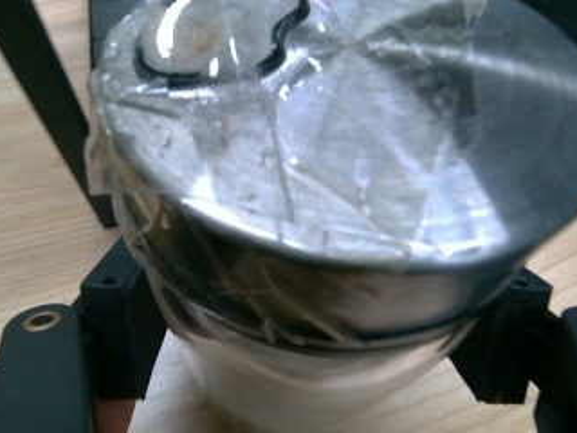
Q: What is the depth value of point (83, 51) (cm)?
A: 21.4 cm
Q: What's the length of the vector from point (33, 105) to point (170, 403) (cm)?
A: 9.4 cm
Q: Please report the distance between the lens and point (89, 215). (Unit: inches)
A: 6.0 in
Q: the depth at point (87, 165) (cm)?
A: 12.0 cm
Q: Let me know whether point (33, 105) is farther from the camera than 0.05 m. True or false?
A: true
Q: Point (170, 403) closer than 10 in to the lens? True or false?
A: true
